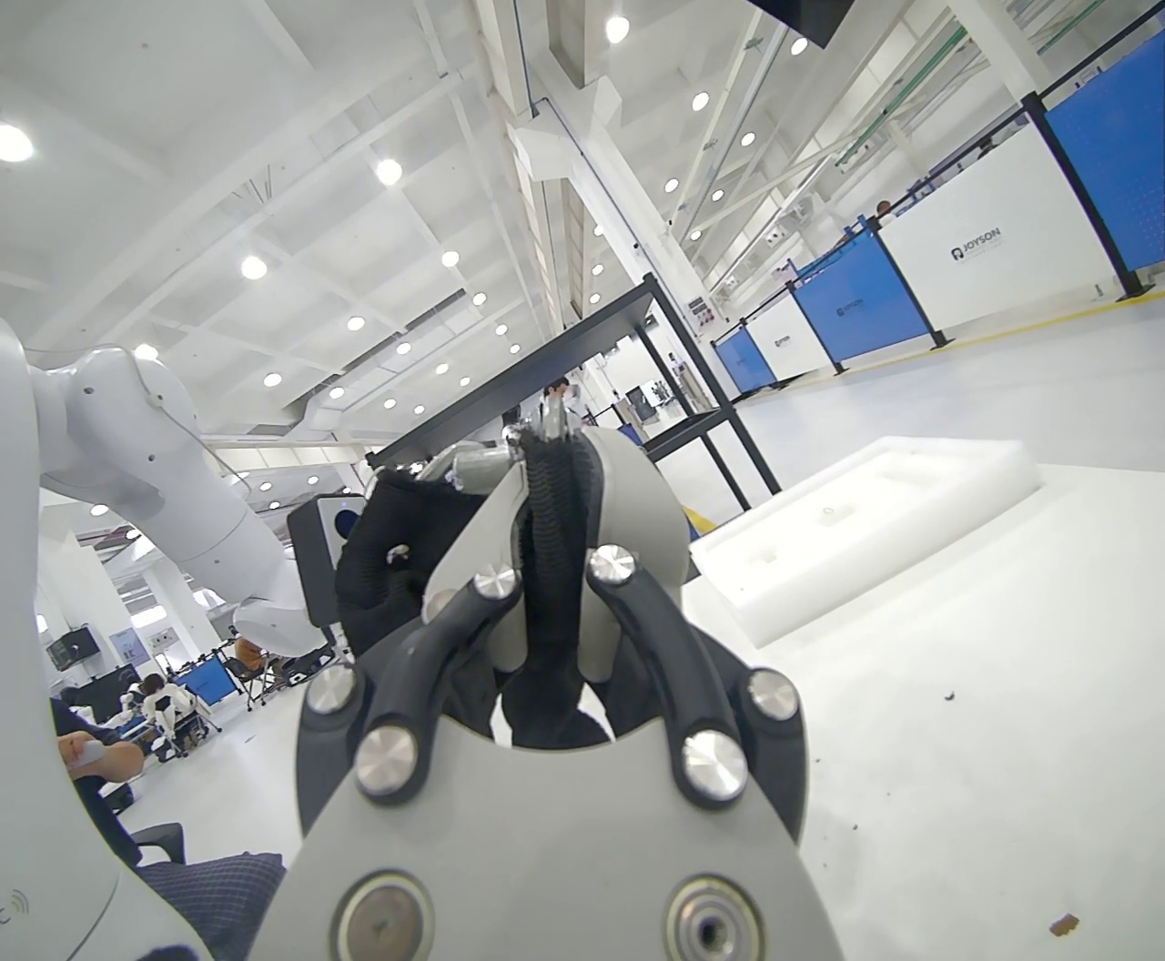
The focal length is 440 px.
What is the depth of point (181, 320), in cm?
425.0
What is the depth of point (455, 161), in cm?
437.6
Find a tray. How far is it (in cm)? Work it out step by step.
Location: (874, 520)
Edge pixels: (720, 599), (1010, 440)
Apparent size = √((1010 - 720)² + (599 - 440)²) = 331 px
Actual size ≈ 30.5 cm
Depth = focal length · actual size / apparent size = 440 · 30.5 / 331 = 40.5 cm
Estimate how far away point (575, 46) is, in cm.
353.1
